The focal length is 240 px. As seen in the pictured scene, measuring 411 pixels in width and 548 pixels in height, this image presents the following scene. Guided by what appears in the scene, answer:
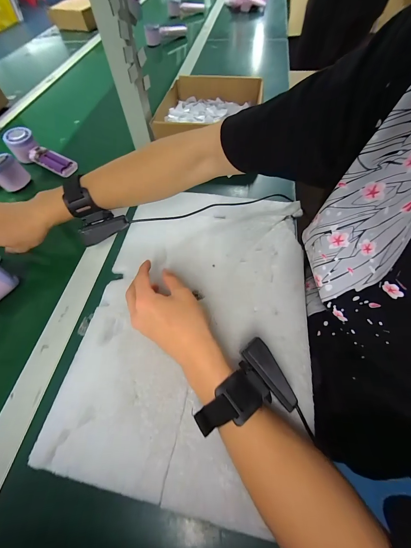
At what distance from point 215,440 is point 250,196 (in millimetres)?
355

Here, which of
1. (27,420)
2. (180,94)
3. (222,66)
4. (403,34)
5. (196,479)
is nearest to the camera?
(403,34)

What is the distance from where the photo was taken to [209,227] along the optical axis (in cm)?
39.3

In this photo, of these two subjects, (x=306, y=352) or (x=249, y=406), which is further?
(x=306, y=352)

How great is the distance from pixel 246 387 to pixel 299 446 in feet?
0.198

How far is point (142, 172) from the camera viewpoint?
300 mm

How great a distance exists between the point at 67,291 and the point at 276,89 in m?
0.822

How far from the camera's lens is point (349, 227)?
23.7cm

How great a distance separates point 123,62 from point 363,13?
4.101ft

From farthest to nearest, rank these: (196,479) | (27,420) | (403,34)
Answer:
(27,420) → (196,479) → (403,34)

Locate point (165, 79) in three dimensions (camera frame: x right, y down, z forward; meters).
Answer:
(-0.181, -0.875, 0.982)

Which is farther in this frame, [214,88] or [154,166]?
[214,88]

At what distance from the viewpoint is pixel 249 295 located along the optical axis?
34.2cm

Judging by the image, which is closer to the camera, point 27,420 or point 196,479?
point 196,479

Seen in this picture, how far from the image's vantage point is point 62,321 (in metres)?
0.339

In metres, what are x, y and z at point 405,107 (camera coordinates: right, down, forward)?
(0.143, -0.120, 0.165)

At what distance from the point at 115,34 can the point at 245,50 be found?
799 millimetres

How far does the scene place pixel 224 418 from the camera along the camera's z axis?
23.3 centimetres

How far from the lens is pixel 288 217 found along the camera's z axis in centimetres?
40.4

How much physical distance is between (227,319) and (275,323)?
6.0 centimetres

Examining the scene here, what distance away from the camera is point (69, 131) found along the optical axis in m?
0.639

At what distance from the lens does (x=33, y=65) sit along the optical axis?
97.4cm

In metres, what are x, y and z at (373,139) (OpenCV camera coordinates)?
(0.133, -0.108, 0.185)
